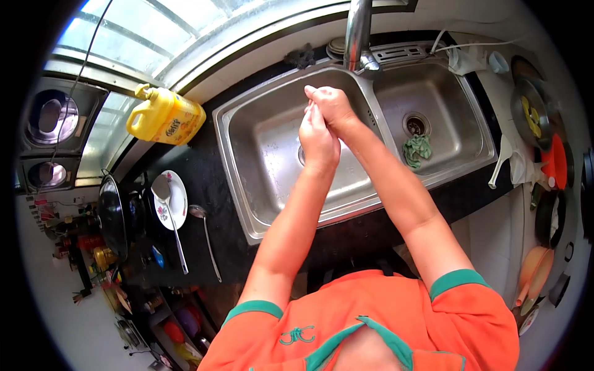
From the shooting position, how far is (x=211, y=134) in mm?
510

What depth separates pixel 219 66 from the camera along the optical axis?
0.39 m

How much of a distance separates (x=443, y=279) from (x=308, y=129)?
0.29 m

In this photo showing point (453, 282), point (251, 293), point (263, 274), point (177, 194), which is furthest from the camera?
point (177, 194)

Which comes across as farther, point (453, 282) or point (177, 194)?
point (177, 194)

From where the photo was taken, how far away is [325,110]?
0.958ft

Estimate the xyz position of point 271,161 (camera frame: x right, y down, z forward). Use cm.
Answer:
(-12.6, -12.4, 68.3)

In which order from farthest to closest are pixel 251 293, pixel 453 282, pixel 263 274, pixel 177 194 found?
pixel 177 194 > pixel 263 274 > pixel 251 293 > pixel 453 282

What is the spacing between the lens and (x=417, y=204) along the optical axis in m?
0.24

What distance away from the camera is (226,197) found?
514mm

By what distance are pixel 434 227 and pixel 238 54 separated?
564 millimetres

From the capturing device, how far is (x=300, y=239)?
0.30m

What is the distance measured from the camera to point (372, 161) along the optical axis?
0.28 m

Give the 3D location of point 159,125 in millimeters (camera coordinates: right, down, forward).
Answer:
(-378, -178, 357)

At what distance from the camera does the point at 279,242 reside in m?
0.29

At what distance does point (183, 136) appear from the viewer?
471mm

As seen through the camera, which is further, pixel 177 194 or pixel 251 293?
pixel 177 194

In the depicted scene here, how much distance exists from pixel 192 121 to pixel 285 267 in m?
0.47

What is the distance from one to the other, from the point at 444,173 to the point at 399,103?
0.939 ft

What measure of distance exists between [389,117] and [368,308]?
0.58m

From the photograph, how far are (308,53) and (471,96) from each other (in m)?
0.52

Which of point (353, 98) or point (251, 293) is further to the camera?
point (353, 98)

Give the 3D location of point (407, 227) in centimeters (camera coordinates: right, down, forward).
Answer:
(15.7, 4.9, 26.4)
